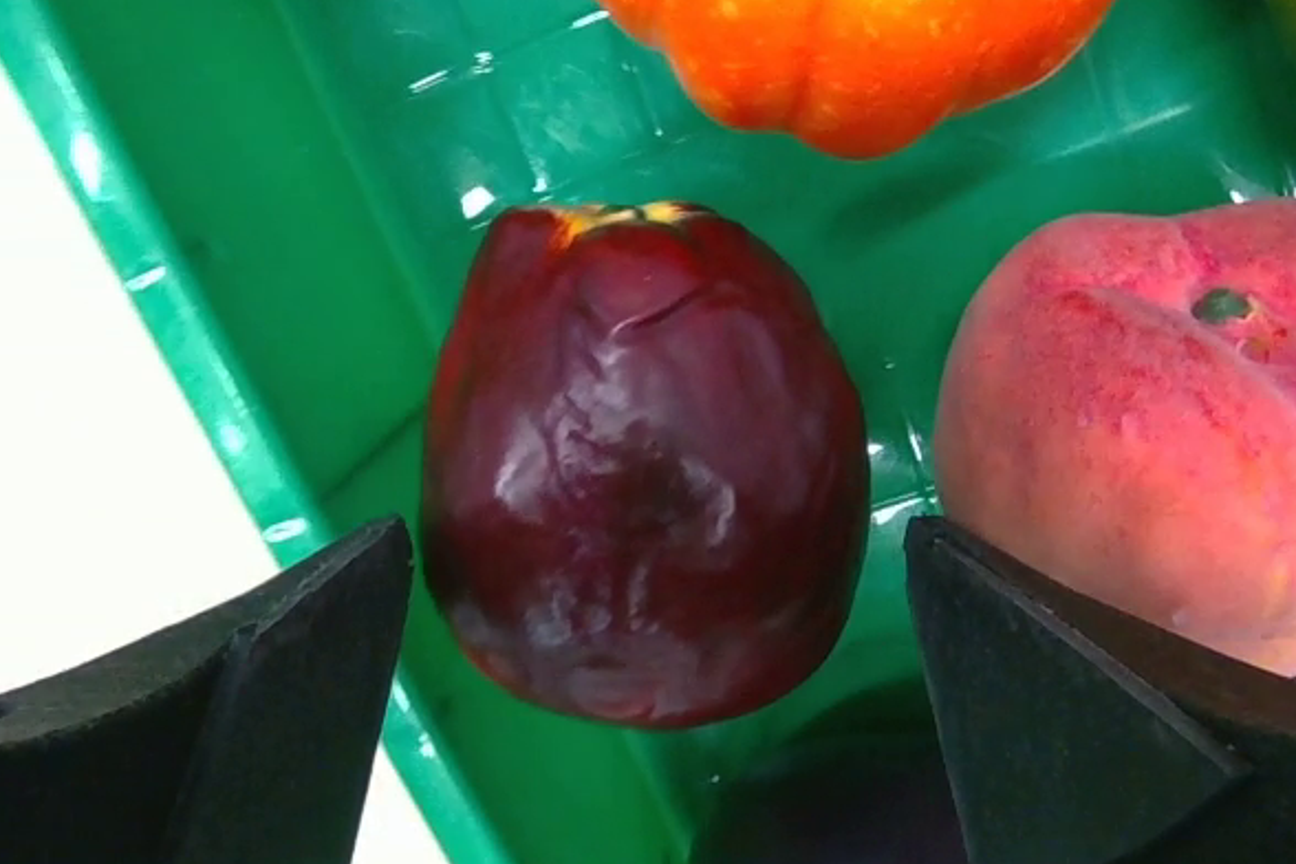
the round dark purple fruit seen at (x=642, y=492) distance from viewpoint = 12.6cm
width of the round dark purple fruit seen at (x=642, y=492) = 6.4cm
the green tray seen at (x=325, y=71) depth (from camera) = 18.0cm
